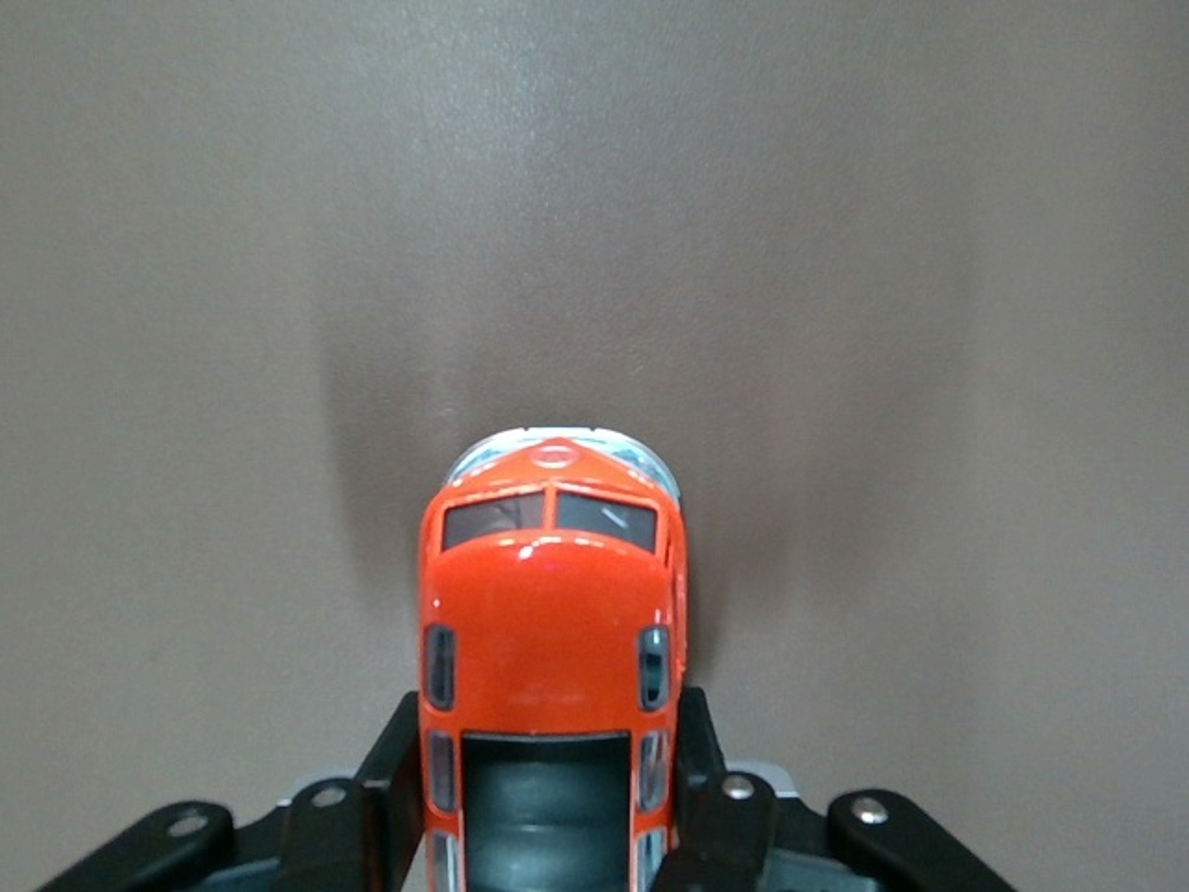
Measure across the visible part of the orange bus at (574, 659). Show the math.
True span ≈ 4.6 cm
Edges: (420, 659), (684, 659)
Apparent span = 684 - 420 = 264 px
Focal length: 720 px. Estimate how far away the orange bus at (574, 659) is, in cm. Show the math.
Depth = focal length · true span / apparent span = 720 · 4.6 / 264 = 12.5 cm
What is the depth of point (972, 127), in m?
0.152
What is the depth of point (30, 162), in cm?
15.4
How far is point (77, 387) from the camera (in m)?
0.161
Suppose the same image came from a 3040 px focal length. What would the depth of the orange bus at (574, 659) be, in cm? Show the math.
Depth = focal length · true span / apparent span = 3040 · 4.6 / 264 = 53.0 cm
